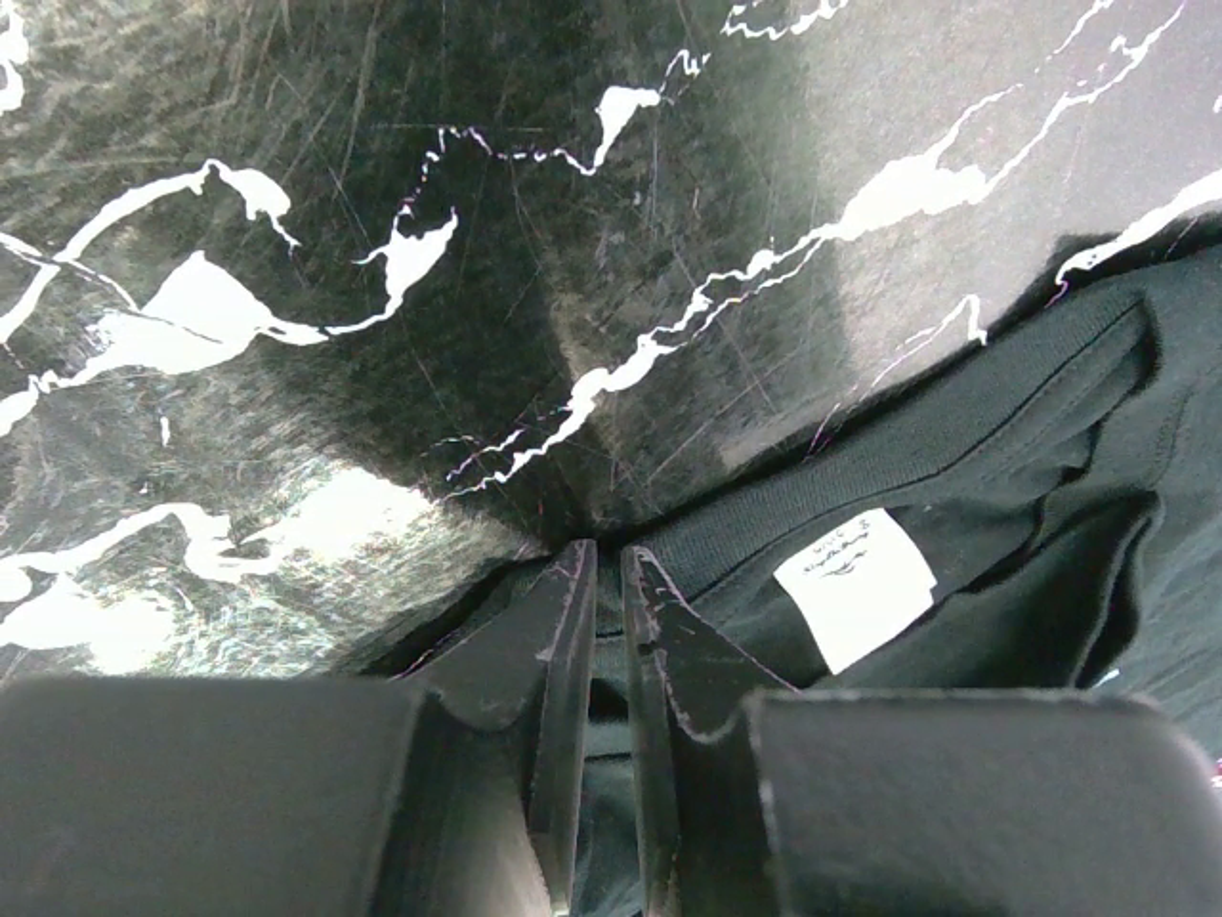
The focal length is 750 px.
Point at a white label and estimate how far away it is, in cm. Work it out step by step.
Pixel: (863, 581)
Opposite edges: (828, 536), (893, 639)
Span in pixels = √((893 - 828)² + (639 - 536)²) = 122 px
Actual span ≈ 2.8 cm
Depth = focal length · actual span / span in pixels = 750 · 2.8 / 122 = 17.2 cm
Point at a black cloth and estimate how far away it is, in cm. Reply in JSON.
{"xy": [1051, 469], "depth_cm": 18.3}
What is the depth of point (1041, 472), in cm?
18.3
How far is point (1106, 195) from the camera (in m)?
0.136
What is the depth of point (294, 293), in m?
0.099
